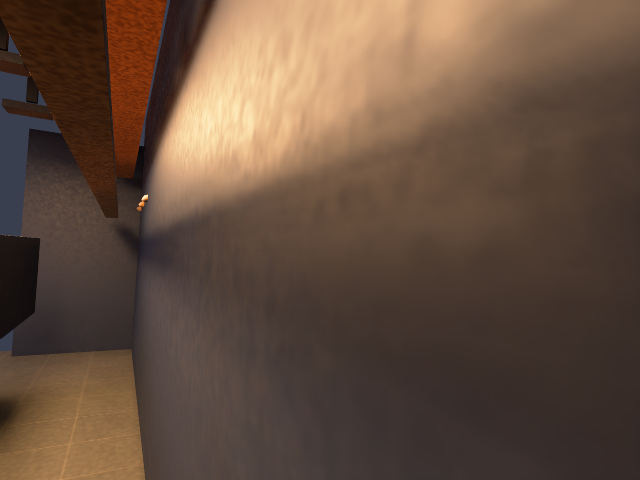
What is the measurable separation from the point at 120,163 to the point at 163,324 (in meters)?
3.707

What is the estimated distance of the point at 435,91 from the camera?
40.4cm

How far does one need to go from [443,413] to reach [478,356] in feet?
0.243

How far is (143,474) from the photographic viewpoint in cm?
306.3

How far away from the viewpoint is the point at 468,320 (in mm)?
348

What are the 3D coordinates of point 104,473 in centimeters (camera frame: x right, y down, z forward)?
(-171.0, 185.3, 305.1)

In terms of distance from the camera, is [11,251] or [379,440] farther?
[11,251]

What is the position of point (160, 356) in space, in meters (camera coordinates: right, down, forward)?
(-1.065, 0.778, 2.568)

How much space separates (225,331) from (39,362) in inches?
247.81

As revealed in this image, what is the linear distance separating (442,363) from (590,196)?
0.645 ft

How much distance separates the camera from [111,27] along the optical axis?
201.4 cm

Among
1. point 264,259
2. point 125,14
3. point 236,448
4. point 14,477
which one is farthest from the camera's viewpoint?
point 14,477

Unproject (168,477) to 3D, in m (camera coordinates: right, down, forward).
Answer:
(-0.755, 1.183, 1.916)

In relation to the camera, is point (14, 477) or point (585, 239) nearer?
point (585, 239)

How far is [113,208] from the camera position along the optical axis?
462.5 centimetres

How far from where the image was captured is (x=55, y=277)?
626.2 cm

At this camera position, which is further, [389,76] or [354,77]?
[354,77]

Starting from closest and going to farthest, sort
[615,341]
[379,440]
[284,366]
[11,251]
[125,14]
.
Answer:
[615,341], [379,440], [284,366], [125,14], [11,251]

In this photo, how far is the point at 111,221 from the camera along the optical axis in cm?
664.2

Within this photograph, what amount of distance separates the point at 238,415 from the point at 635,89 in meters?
0.966

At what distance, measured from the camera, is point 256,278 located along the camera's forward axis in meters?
0.888

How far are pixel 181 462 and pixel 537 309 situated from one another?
5.762ft

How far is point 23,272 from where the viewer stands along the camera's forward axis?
373.6 centimetres
